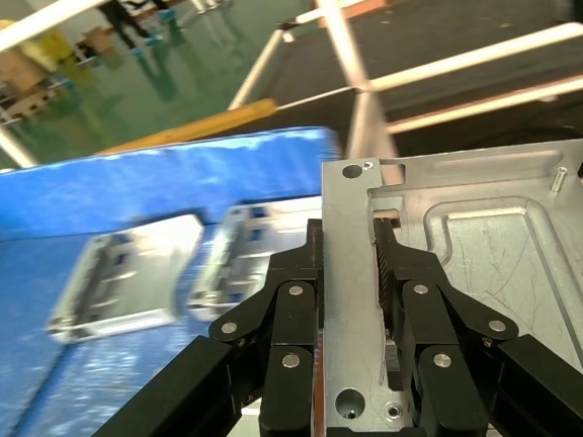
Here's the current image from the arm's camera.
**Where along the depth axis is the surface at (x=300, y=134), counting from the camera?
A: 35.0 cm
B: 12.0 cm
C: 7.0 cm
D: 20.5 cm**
A

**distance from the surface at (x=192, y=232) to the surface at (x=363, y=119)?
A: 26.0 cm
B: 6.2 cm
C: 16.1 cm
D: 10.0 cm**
A

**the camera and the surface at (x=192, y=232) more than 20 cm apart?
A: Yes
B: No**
A

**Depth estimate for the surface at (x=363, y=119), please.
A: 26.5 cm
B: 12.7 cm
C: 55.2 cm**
C

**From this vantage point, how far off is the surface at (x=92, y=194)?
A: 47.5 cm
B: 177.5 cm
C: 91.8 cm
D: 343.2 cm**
A

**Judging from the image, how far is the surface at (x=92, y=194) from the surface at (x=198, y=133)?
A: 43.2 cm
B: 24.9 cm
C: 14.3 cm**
B

